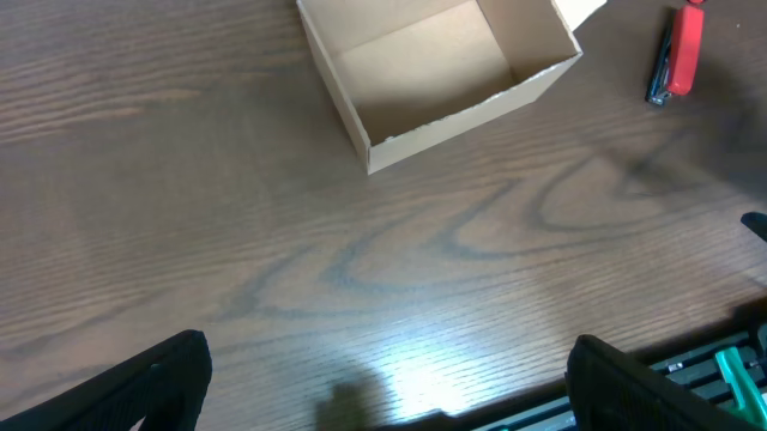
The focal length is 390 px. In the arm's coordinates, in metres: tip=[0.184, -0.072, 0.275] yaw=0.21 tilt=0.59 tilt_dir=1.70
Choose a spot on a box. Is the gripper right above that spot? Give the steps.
Box: pixel (433, 65)
Going straight down, the gripper lands at: (368, 289)
Gap right in the image ≈ 0.064 m
Gap up in the image ≈ 0.233 m
Image right, in the arm's axes = (cos(yaw), sin(yaw)) = (cos(0.21), sin(0.21)) = (0.978, 0.208)
Image up, in the arm's axes = (-sin(yaw), cos(yaw)) = (-0.208, 0.978)
Move = gap right × image right + gap up × image up = 0.064 × (0.978, 0.208) + 0.233 × (-0.208, 0.978) = (0.014, 0.241) m
Target = tip + move = (0.184, -0.072) + (0.014, 0.241) = (0.198, 0.169) m
Distance to move = √(0.014² + 0.241²) = 0.241 m
Lined up (within 0.02 m)? 0.241 ≥ 0.02, so no
